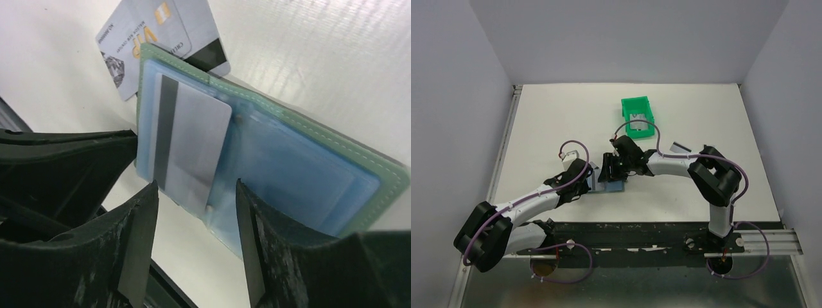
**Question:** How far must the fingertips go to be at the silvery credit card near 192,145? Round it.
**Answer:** 3 cm

